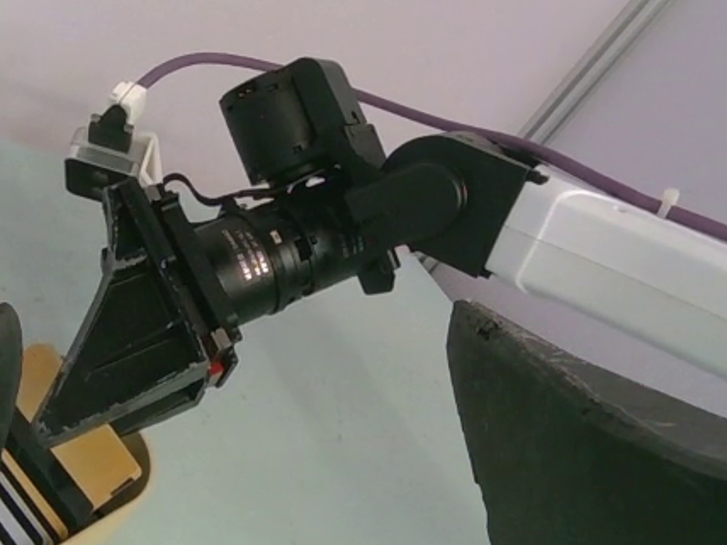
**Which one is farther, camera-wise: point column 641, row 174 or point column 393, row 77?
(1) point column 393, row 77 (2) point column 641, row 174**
2

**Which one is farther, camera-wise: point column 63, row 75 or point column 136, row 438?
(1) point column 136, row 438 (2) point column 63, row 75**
2

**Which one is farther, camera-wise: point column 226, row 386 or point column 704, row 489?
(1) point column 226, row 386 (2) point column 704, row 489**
1

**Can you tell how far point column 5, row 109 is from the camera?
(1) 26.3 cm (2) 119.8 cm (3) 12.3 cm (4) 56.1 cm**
4

